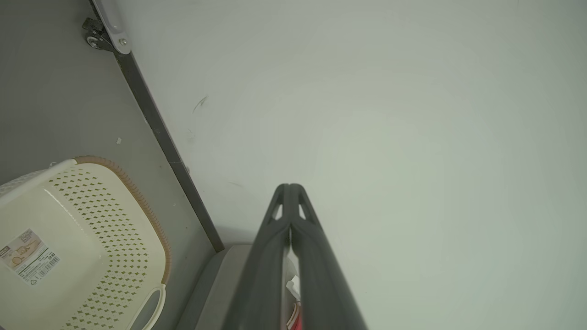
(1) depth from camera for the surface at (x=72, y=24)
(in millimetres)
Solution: about 409 millimetres
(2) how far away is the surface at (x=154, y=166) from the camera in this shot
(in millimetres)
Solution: about 614 millimetres
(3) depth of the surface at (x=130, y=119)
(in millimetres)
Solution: about 548 millimetres
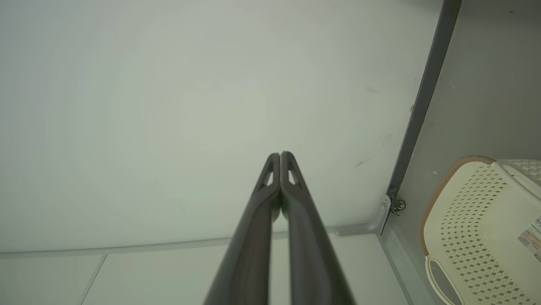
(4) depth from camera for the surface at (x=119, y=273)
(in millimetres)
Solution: about 786 millimetres
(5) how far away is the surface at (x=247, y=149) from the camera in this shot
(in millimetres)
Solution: about 649 millimetres
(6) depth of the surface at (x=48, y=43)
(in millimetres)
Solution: about 442 millimetres
